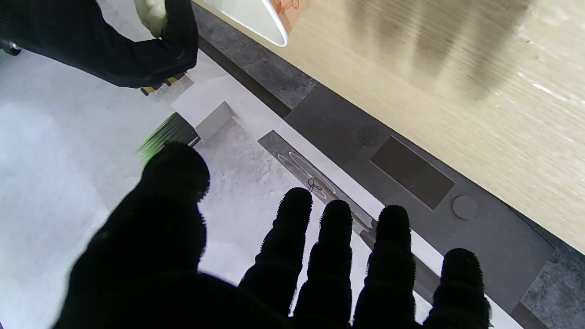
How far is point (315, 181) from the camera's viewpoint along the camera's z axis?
419 mm

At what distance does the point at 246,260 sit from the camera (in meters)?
0.405

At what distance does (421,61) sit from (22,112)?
839 millimetres

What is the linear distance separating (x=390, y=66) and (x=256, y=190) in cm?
28.9

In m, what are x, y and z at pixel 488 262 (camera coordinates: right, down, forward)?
(0.269, 0.134, 0.350)

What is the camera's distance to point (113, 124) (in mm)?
517

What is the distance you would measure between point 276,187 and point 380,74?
246mm

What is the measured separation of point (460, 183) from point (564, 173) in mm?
185

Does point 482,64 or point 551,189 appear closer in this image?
point 482,64

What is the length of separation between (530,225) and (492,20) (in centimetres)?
35.0

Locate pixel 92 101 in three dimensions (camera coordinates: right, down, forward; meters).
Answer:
(-0.453, -0.144, 0.543)

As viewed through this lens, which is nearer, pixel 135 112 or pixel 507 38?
pixel 507 38

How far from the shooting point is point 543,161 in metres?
0.201

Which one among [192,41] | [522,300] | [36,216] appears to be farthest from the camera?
[36,216]

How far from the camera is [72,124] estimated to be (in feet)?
1.759

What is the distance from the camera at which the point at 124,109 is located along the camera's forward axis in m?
0.522

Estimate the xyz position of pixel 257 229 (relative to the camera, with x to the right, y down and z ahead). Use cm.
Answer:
(-6.8, 10.4, 41.6)

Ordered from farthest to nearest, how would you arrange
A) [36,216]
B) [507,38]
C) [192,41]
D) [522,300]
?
[36,216] > [522,300] > [192,41] > [507,38]

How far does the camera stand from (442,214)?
374 mm

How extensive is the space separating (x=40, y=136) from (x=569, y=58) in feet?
2.712

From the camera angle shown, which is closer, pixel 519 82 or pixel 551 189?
pixel 519 82

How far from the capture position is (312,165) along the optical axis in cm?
42.7

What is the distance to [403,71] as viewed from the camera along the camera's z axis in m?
0.226
